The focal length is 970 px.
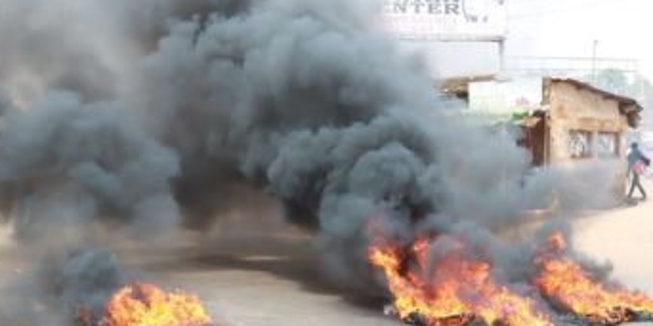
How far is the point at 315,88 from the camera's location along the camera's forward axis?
44.3 ft

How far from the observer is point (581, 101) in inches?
1033

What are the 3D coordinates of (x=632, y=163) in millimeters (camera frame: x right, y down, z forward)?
(8535, 1, 26557)

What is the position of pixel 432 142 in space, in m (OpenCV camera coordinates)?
(1.34, -0.27, 12.18)

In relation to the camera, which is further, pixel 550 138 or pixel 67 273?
pixel 550 138

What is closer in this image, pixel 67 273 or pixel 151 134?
pixel 67 273

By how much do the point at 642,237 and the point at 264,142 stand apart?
1058 cm

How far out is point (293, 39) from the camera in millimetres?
13829

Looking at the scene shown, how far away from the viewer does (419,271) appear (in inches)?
432

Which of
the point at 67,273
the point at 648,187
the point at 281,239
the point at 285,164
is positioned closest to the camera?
the point at 67,273

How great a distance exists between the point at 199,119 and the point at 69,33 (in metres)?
2.36

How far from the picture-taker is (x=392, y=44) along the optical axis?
48.1 feet

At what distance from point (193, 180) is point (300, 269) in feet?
8.58

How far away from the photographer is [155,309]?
965cm

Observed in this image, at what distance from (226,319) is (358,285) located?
7.28ft

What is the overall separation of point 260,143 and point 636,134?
25.0 meters

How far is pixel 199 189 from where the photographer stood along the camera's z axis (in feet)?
52.3

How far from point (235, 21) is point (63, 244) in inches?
199

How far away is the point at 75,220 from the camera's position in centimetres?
1146

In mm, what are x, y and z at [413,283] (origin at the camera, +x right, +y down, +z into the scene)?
(986, 1360, 10951)

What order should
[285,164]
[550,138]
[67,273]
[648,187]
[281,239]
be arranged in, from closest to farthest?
[67,273]
[285,164]
[281,239]
[550,138]
[648,187]

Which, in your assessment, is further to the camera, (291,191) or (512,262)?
(291,191)

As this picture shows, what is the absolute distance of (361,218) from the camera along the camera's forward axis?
11415 millimetres
